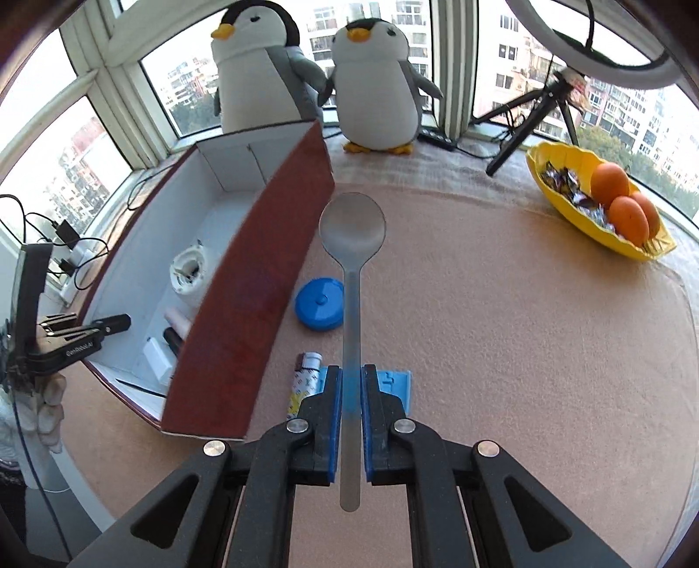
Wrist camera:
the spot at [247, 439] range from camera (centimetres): 20.0
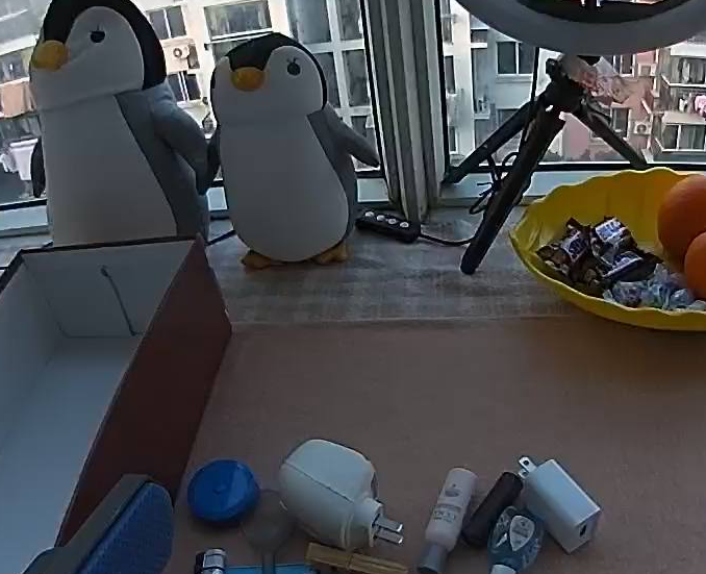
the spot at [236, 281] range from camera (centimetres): 62.9
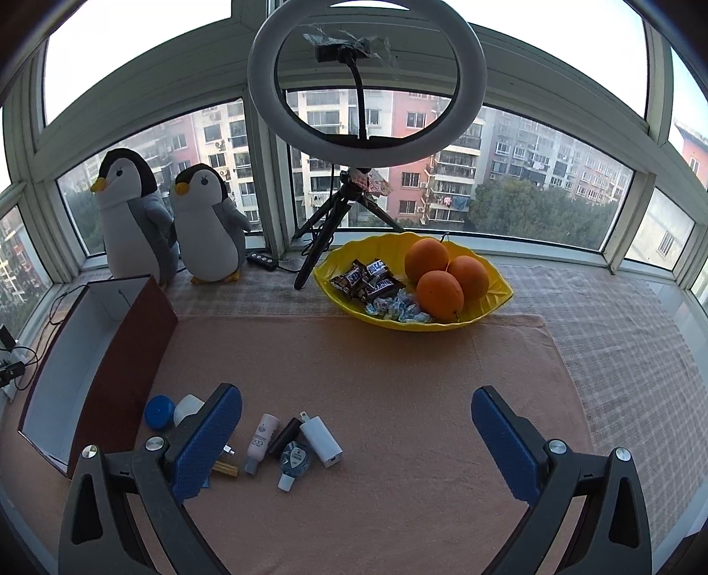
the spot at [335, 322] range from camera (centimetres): 40.2
